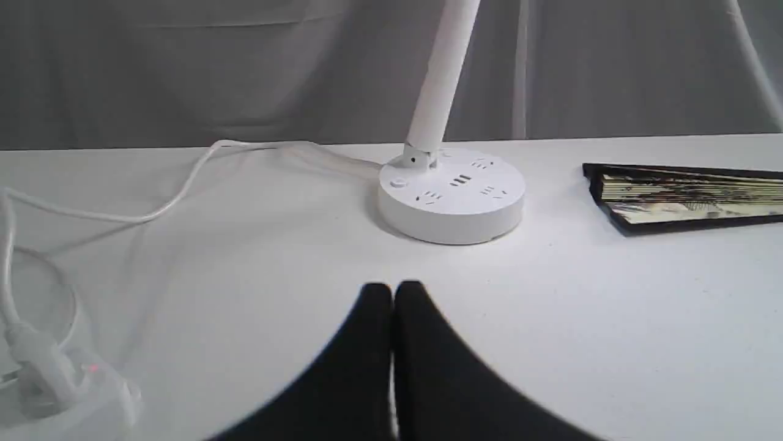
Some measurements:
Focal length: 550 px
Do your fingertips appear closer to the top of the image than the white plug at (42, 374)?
Yes.
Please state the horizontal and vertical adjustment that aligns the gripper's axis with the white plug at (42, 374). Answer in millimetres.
Go 180 mm left and 121 mm down.
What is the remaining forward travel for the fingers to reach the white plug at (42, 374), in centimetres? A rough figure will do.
Approximately 14 cm.
